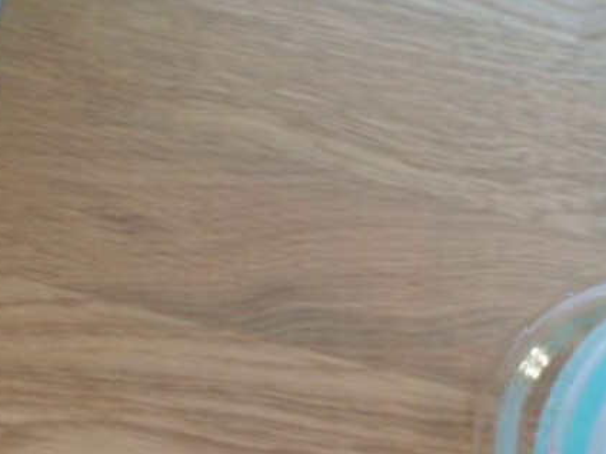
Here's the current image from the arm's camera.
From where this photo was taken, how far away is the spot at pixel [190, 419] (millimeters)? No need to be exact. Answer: The depth of the spot at pixel [190, 419] is 232mm.
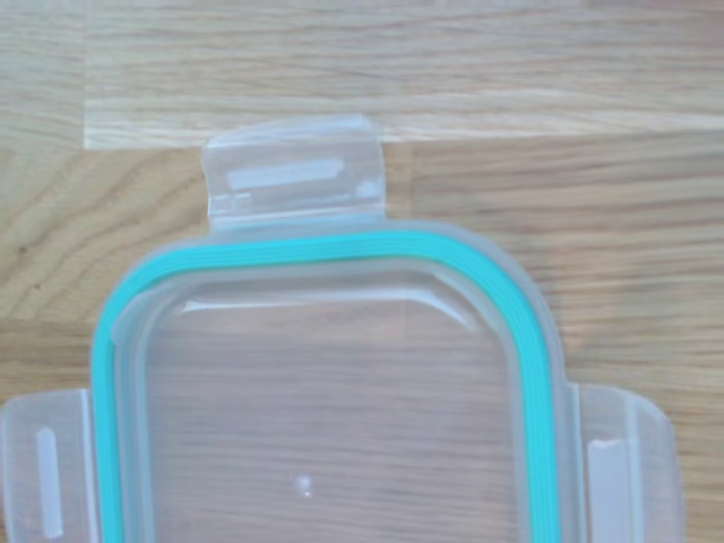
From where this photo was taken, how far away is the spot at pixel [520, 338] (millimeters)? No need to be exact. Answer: The depth of the spot at pixel [520, 338] is 156mm.
